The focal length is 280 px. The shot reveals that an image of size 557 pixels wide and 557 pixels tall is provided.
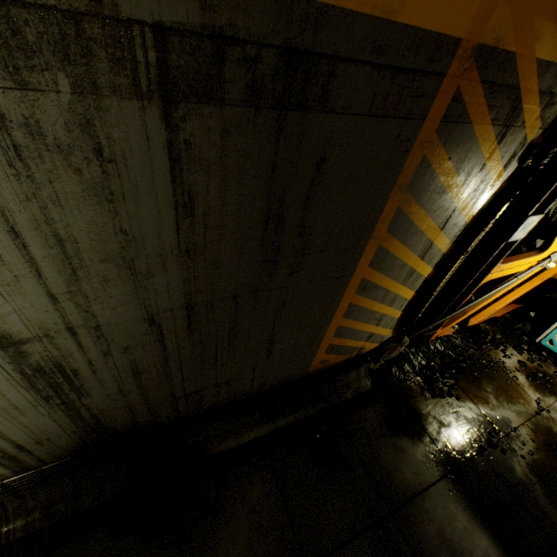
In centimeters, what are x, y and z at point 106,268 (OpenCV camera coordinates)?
(-118, -7, 191)

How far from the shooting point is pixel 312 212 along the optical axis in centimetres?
233

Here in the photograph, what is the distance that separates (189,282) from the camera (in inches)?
90.6

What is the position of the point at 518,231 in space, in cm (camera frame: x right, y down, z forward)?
(366, -71, 425)

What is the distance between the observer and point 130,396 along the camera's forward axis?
3104 mm

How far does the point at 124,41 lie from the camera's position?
47.4 inches

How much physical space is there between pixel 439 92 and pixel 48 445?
5.04 meters

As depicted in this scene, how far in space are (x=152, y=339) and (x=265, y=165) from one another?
1868 millimetres

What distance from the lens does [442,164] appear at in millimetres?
2564

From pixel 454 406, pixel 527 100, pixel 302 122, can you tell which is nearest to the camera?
pixel 302 122

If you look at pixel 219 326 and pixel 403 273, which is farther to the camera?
pixel 403 273

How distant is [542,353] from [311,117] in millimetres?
9244

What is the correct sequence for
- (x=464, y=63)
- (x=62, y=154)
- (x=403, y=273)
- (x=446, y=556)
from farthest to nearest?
(x=446, y=556), (x=403, y=273), (x=464, y=63), (x=62, y=154)

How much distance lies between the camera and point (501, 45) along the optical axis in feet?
6.46

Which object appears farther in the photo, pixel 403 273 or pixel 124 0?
pixel 403 273

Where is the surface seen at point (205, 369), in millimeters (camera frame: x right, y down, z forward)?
(-877, 1097, 3359)

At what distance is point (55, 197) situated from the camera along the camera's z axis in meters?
1.50

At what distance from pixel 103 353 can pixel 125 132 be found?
1912mm

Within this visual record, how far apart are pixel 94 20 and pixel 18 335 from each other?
79.6 inches

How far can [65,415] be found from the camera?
2.86 m

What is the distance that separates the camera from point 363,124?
6.40ft

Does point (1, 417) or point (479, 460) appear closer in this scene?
point (1, 417)

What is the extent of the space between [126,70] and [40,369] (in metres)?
2.35
